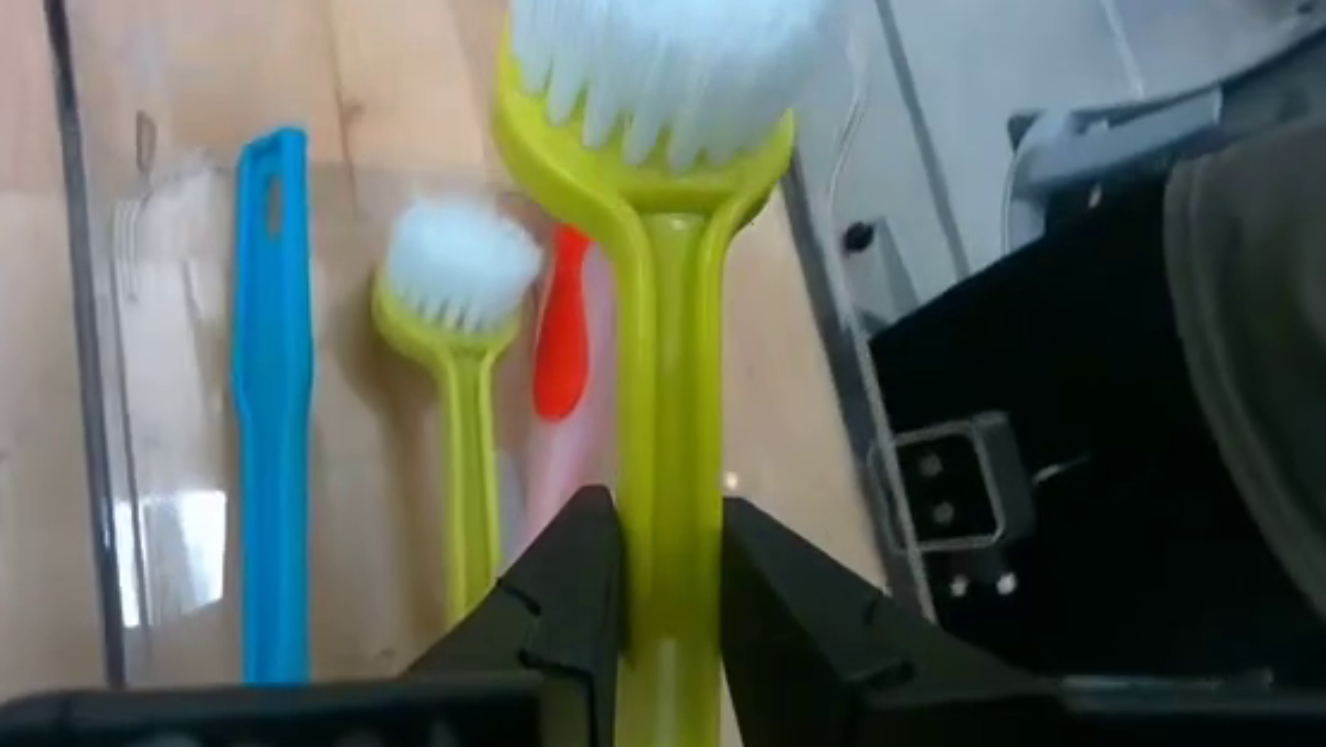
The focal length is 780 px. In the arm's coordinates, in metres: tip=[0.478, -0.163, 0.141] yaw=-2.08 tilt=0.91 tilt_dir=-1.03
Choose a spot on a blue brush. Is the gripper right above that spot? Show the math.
Blue brush: at (269, 410)
Where the gripper would land: (401, 617)
Error right in the picture ≈ -0.043 m
Error up in the picture ≈ 0.041 m
Picture right, in the arm's axes = (cos(yaw), sin(yaw)) = (cos(-2.08), sin(-2.08)) = (-0.487, -0.873)
Picture up, in the arm's axes = (-sin(yaw), cos(yaw)) = (0.873, -0.487)
Move = error right · picture right + error up · picture up = -0.043 · (-0.487, -0.873) + 0.041 · (0.873, -0.487) = (0.057, 0.018) m
Target = tip + move = (0.478, -0.163) + (0.057, 0.018) = (0.535, -0.145) m
Distance to move = √(0.057² + 0.018²) = 0.060 m
Lined up (within 0.02 m)? 0.060 ≥ 0.02, so no
